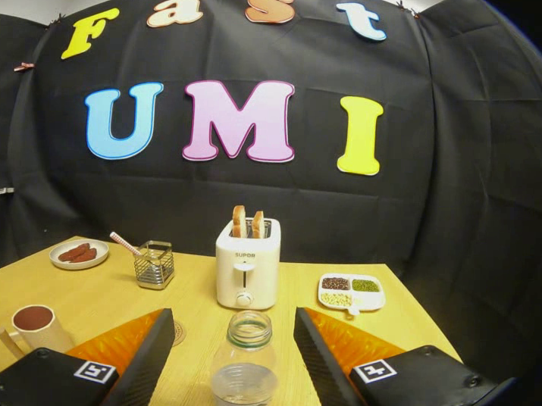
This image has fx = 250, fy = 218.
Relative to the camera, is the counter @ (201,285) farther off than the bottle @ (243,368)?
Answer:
Yes
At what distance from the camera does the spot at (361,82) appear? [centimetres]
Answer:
Roughly 73.5cm
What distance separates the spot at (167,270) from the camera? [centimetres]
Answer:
Roughly 52.4cm
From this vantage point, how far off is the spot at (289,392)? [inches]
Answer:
Roughly 9.2in
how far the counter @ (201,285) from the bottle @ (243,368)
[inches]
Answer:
Roughly 15.9in
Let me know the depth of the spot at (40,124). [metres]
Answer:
Roughly 0.690m
